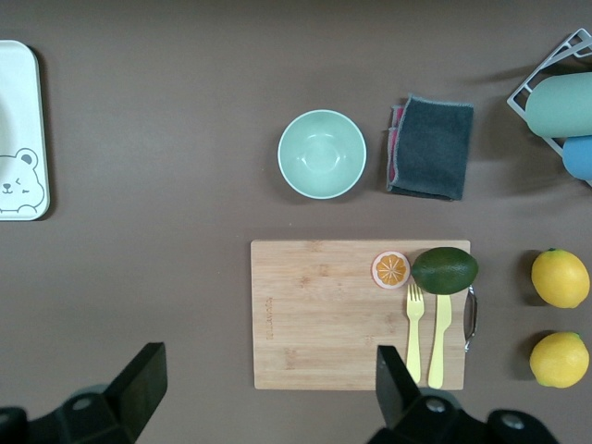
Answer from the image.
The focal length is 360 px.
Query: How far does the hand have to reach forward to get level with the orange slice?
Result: ~0.364m
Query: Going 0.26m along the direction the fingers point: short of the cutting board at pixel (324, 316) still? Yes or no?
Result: yes
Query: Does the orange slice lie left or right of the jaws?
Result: right
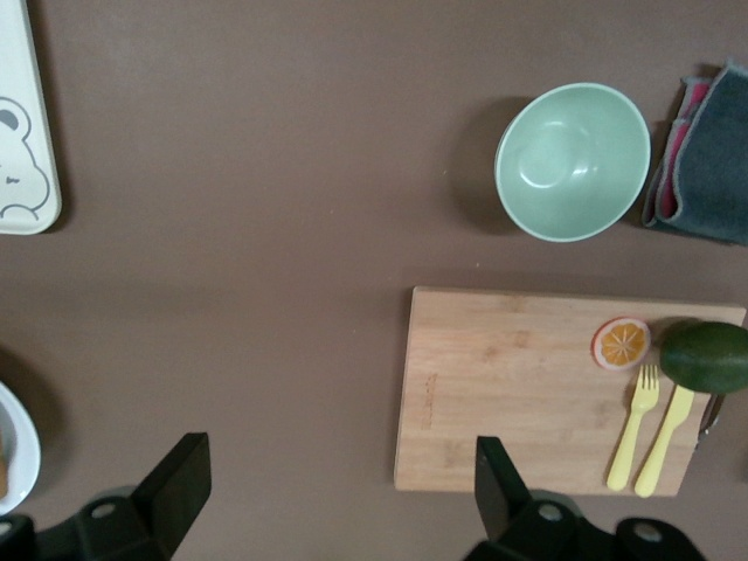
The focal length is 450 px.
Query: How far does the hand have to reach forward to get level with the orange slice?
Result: ~0.272m
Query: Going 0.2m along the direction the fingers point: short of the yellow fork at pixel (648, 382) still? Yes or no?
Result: yes
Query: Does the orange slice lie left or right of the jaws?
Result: right
